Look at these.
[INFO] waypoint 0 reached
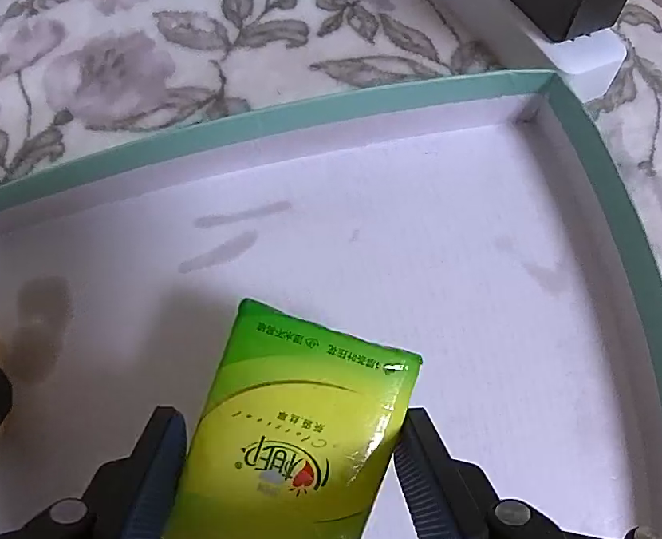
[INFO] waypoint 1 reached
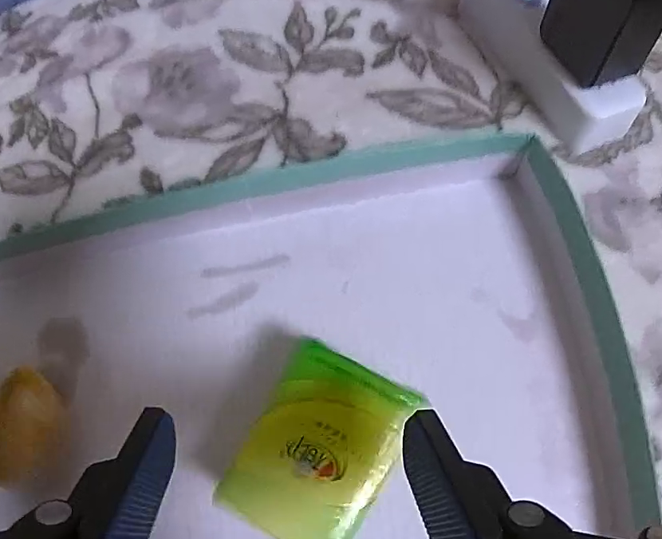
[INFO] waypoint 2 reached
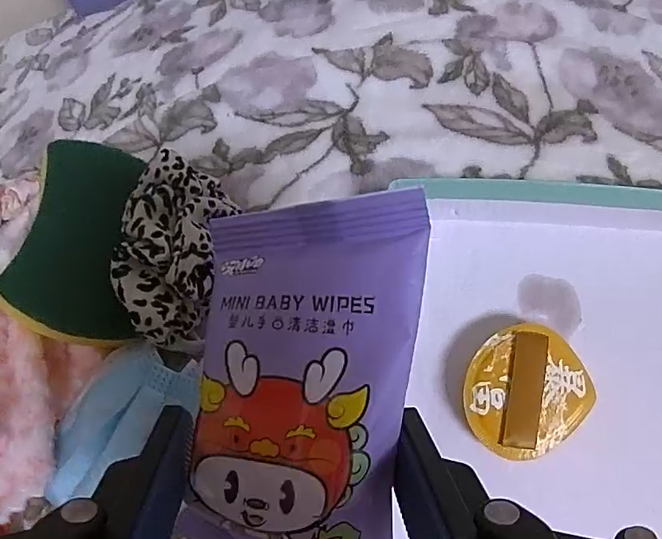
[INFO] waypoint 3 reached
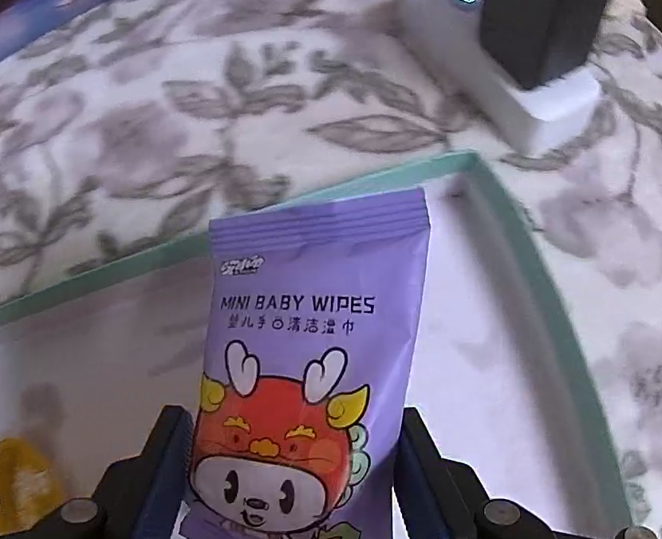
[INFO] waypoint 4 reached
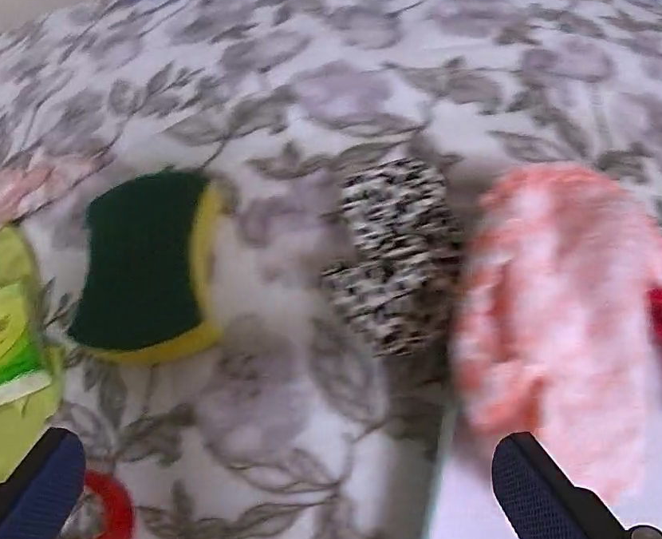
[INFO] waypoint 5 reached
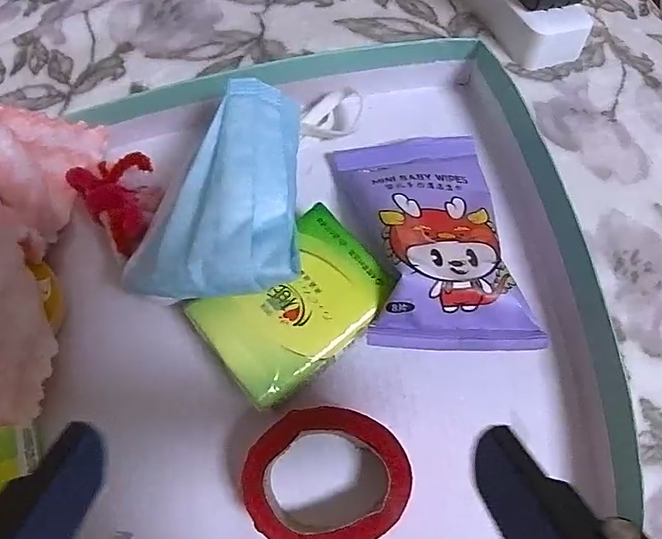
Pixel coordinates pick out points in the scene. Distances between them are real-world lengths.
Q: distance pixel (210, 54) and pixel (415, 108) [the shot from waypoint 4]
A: The distance is about 164mm.
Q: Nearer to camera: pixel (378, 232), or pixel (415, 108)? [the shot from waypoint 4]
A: Pixel (378, 232), I think.
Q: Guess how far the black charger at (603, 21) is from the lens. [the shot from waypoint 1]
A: 163mm from the camera.
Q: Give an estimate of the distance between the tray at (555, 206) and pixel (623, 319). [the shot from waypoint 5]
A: Approximately 60mm.
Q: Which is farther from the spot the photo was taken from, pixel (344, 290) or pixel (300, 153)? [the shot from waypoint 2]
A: Pixel (300, 153).
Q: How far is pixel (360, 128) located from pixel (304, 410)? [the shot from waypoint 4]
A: About 162mm, straight-line.
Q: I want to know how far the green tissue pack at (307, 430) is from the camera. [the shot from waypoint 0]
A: Roughly 107mm.
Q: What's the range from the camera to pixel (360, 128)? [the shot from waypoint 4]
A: Roughly 279mm from the viewpoint.
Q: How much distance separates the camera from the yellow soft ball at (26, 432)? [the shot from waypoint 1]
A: I'd say 158mm.
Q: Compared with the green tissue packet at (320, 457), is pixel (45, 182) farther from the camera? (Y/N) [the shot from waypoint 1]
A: Y
